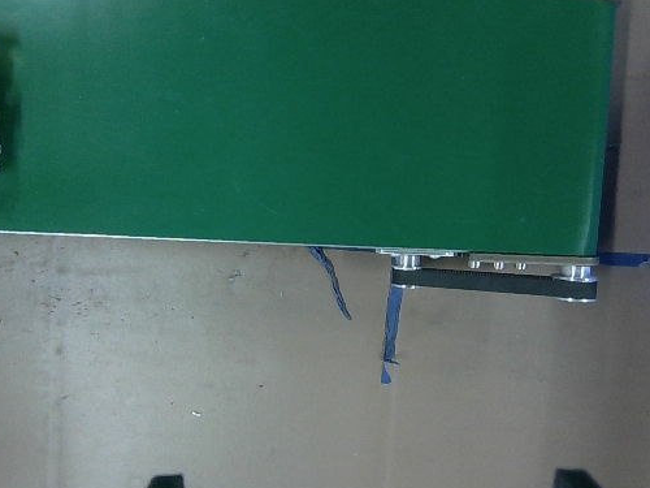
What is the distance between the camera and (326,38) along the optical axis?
36.1 centimetres

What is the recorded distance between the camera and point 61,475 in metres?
0.451

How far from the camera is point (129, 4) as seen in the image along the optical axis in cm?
36.1

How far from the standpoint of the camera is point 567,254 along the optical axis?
0.367m

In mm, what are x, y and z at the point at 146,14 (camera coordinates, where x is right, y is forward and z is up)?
(-105, 361, 135)

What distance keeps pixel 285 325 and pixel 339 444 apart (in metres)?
0.099

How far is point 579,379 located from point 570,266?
0.121 metres

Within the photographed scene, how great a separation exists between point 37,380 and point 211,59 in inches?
10.68

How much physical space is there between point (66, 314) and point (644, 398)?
43.2 cm

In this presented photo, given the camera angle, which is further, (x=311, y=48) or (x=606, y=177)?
(x=606, y=177)

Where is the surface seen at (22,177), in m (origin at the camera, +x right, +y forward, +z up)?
(-0.184, 0.368, 0.040)

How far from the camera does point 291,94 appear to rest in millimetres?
363

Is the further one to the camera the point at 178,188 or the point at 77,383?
the point at 77,383

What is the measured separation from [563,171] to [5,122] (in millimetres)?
337

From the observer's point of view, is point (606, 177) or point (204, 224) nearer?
point (204, 224)

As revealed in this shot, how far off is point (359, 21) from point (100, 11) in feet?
0.501

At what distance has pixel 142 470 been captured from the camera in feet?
1.479

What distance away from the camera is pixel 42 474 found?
1.480 ft

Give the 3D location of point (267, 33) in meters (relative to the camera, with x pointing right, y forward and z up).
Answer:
(-0.034, 0.361, 0.124)

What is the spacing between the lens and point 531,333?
1.451ft

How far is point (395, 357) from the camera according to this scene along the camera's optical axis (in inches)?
17.50
